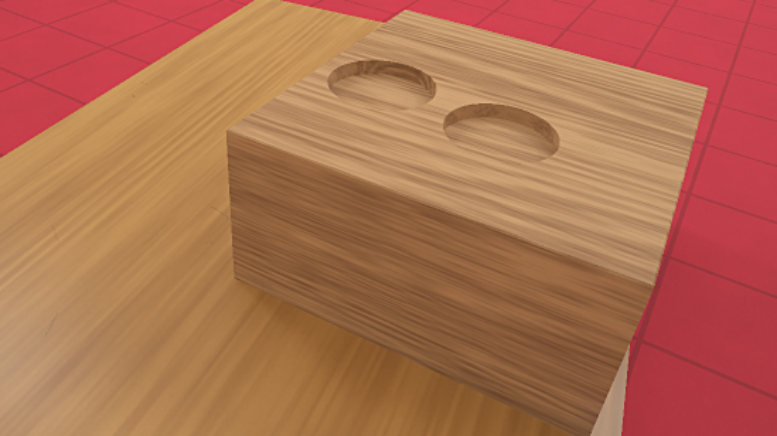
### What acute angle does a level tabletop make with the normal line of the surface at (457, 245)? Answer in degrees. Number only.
0

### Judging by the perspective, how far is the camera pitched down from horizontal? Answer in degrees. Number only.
38

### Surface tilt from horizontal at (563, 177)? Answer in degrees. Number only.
0

